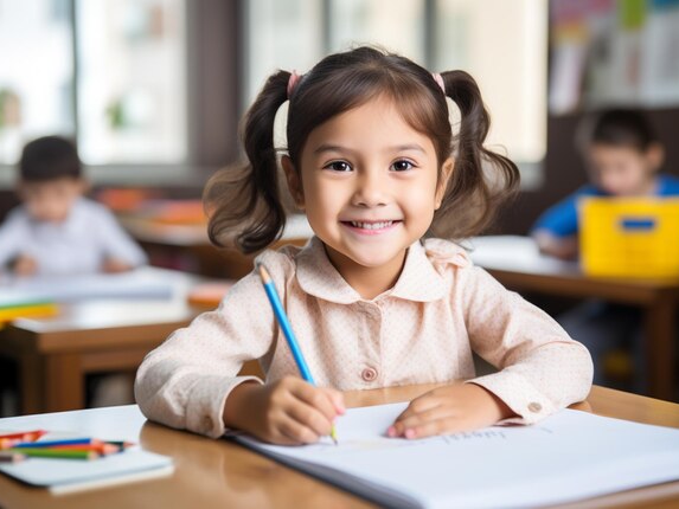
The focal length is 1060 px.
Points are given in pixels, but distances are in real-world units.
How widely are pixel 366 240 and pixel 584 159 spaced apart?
3353 mm

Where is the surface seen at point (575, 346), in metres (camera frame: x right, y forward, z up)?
(0.25, 1.11, -0.10)

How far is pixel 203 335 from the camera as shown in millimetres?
1121

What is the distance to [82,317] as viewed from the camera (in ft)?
7.00

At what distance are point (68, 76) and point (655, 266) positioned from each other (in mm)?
3761

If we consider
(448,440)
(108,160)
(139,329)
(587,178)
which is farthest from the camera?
(108,160)

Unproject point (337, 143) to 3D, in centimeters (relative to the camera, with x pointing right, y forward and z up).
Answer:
(0, 109, 11)

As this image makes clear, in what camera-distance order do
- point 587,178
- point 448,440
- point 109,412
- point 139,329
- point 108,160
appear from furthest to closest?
point 108,160, point 587,178, point 139,329, point 109,412, point 448,440

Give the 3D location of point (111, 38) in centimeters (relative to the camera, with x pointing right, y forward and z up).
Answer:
(-124, 582, 118)

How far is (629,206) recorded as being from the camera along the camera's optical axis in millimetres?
2724

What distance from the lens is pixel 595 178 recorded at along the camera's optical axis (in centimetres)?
337

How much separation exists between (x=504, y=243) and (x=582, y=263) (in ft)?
2.42

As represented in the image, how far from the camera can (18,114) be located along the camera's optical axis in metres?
5.45

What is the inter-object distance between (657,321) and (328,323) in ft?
5.02

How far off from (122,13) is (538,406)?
529 centimetres

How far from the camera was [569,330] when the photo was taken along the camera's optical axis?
317 centimetres

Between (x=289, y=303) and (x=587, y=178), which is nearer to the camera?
(x=289, y=303)

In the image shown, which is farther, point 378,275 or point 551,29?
point 551,29

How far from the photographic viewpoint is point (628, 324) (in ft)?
10.4

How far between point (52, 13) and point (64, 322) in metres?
3.87

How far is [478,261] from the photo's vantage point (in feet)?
10.3

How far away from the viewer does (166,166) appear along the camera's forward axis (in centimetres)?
606

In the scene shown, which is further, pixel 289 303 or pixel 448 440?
pixel 289 303
